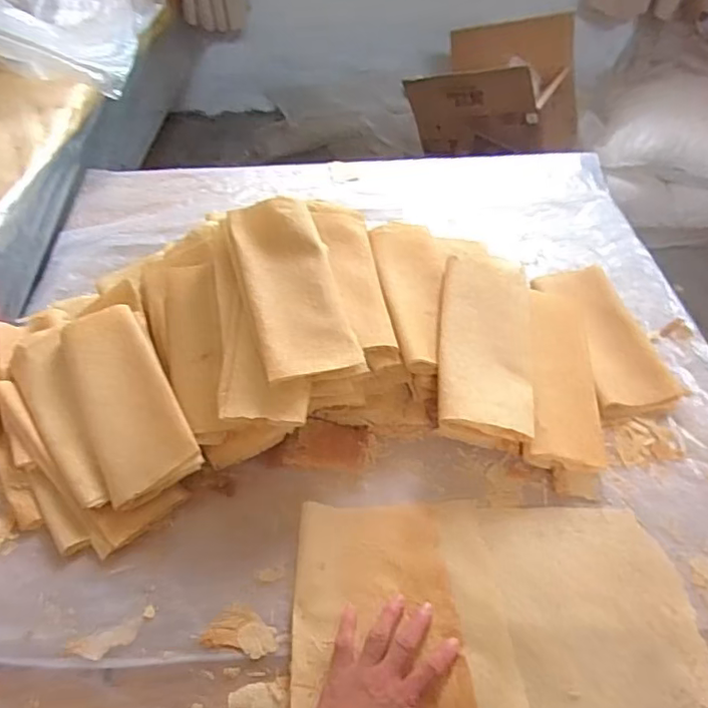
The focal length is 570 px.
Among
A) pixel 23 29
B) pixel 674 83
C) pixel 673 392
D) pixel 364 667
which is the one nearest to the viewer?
pixel 364 667

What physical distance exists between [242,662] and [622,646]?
1.234ft

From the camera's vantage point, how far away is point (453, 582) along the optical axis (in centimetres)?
60.0

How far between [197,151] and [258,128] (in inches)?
9.43

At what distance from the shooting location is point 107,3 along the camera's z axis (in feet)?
4.36

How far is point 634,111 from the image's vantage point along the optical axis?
6.053 ft

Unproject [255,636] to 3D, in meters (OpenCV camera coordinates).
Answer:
(-0.100, 0.285, 0.561)

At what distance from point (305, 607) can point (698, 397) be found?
0.58 meters

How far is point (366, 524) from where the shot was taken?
2.070ft

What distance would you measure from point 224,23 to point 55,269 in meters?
1.29

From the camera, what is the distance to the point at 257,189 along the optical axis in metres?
1.08

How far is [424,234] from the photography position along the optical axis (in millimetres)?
841

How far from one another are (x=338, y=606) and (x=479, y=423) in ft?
0.84

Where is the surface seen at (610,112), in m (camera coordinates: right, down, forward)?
(0.837, -0.787, 1.907)

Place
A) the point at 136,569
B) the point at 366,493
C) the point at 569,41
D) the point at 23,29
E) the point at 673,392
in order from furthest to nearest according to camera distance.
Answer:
1. the point at 569,41
2. the point at 23,29
3. the point at 673,392
4. the point at 366,493
5. the point at 136,569

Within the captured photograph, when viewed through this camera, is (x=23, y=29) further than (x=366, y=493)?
Yes

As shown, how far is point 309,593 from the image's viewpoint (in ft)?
1.91

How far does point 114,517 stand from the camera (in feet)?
2.04

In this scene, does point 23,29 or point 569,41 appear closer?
point 23,29

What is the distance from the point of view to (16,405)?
69.4 centimetres

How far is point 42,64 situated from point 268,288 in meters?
0.78

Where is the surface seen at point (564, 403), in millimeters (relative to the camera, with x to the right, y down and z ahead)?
(258, 62, 704)
